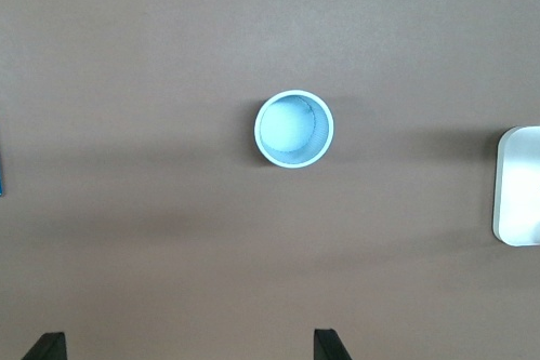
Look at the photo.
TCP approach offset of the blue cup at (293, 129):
42.0cm
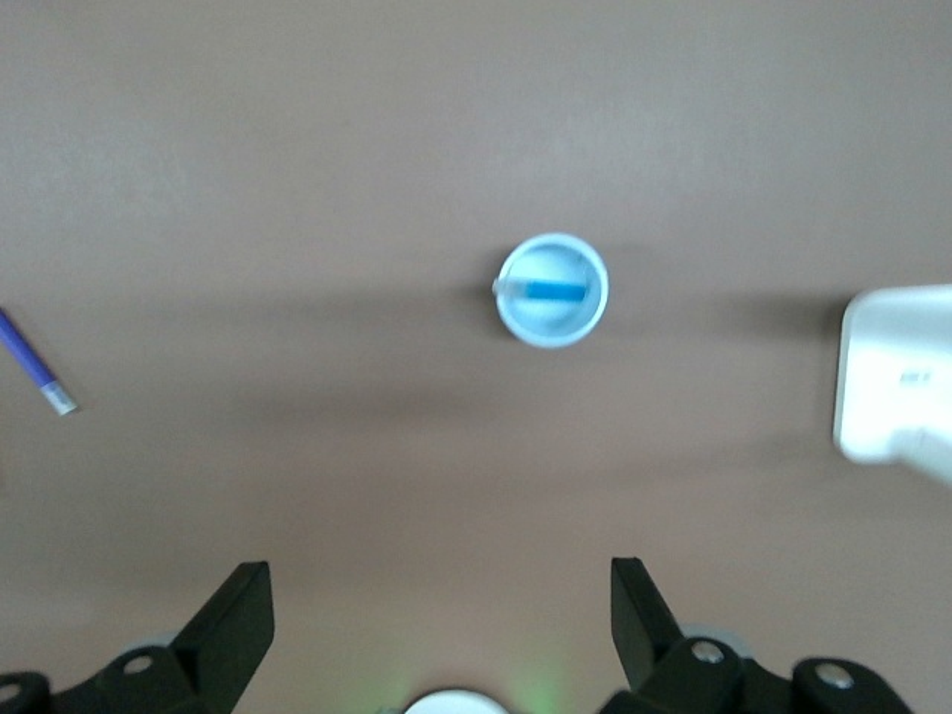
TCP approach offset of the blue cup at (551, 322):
39.6cm
